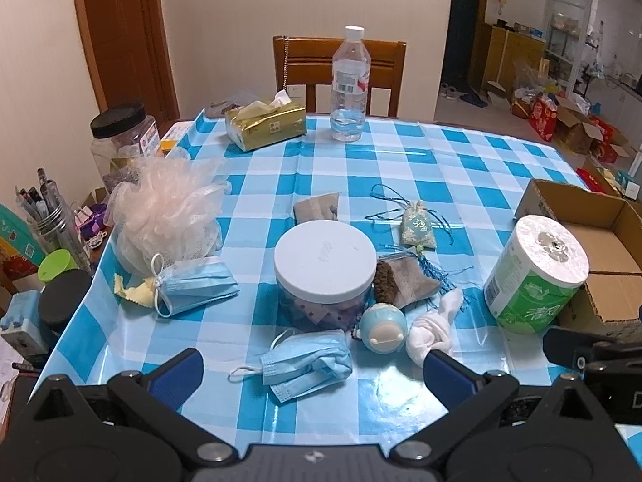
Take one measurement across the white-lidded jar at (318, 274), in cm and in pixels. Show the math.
Actual size ≈ 8.8 cm
Endpoints: (276, 276), (374, 273)
Size in the image = √((374 − 276)² + (276 − 273)²) = 98 px
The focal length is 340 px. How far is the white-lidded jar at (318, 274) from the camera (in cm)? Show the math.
Distance from the camera = focal length × actual size / size in the image = 340 × 8.8 / 98 = 30.5 cm
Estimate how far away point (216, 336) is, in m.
0.334
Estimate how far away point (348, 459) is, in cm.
5.6
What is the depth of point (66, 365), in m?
0.227
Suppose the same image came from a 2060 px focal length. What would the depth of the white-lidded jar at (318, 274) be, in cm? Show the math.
Distance from the camera = focal length × actual size / size in the image = 2060 × 8.8 / 98 = 185.0 cm
